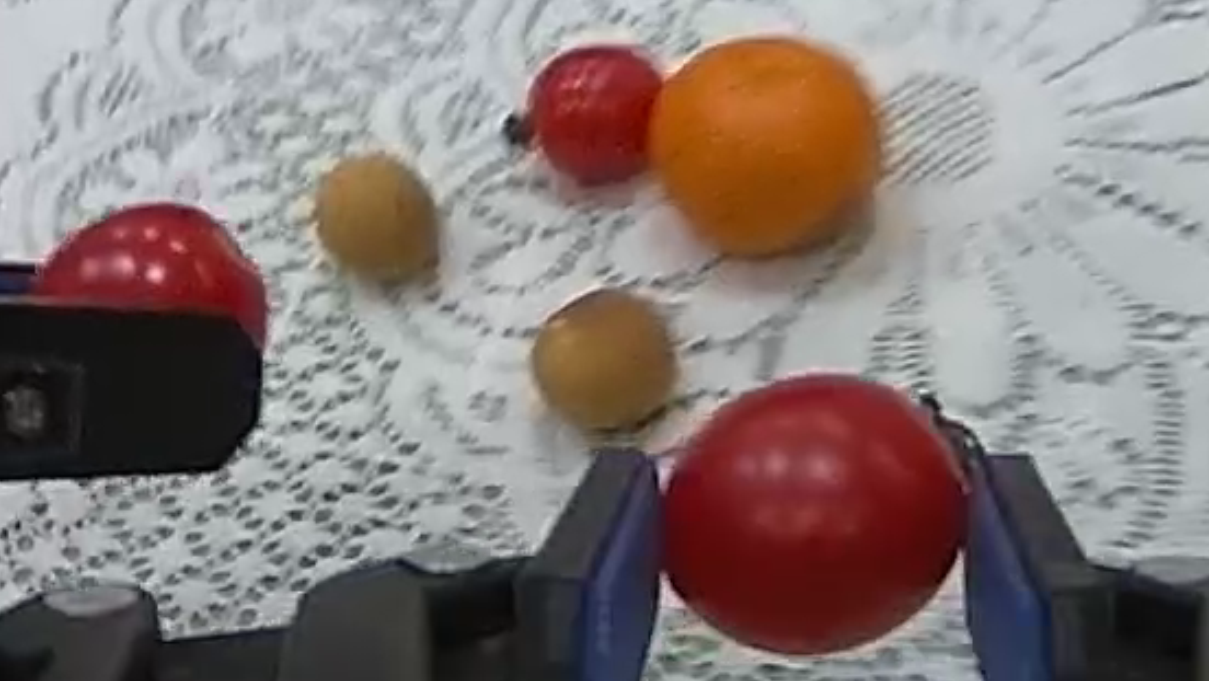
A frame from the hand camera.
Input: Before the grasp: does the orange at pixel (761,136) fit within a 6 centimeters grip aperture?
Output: Yes
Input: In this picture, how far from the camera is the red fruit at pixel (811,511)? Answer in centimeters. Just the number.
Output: 14.2
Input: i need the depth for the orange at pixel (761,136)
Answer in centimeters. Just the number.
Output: 32.6
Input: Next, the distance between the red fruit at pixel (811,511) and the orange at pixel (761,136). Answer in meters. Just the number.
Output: 0.186
